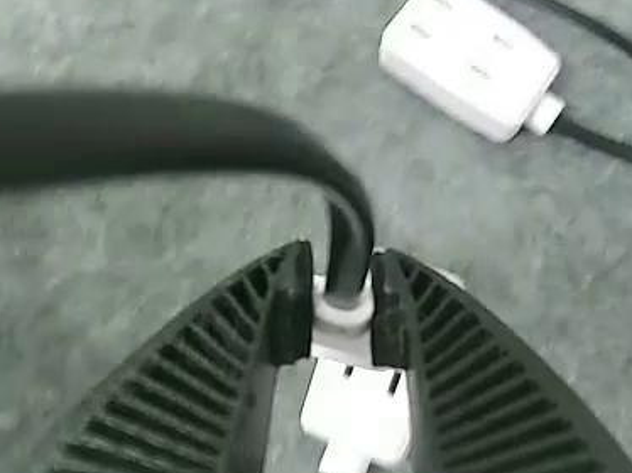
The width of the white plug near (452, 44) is 1.4 in.
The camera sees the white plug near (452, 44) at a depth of 8.8 in.
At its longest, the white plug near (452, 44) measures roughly 2.2 in.
